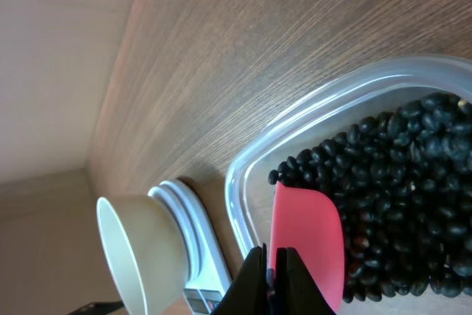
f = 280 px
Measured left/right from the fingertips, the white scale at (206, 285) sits 91 mm left.
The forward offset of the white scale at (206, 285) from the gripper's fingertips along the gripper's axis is 195 mm.
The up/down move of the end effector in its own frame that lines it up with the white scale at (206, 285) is 237 mm down.
